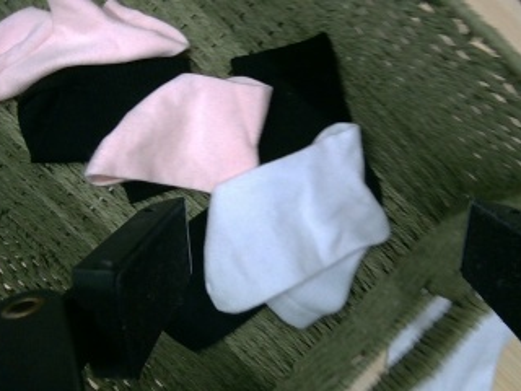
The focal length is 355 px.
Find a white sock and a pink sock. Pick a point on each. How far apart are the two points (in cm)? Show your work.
White sock: pixel (292, 220), depth ≈ 23.2 cm
Pink sock: pixel (181, 129), depth ≈ 24.1 cm
Offset in the image plane ≈ 9.7 cm
Depth offset = 24.1 - 23.2 = 0.9 cm
Straight-line distance = √(offset in the image plane² + depth offset²) = √(9.7² + 0.9²) = 9.7 cm
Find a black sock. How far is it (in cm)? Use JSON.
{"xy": [308, 80], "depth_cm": 25.3}
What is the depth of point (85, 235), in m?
0.255
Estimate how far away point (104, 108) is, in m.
0.246
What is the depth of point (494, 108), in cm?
17.6
